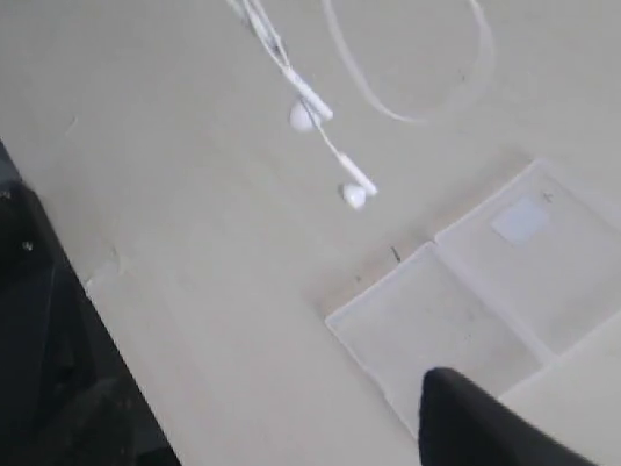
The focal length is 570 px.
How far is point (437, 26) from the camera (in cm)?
47.9
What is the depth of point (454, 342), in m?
0.380
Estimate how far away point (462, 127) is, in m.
0.436
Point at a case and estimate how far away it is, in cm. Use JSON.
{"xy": [443, 324], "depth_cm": 38.6}
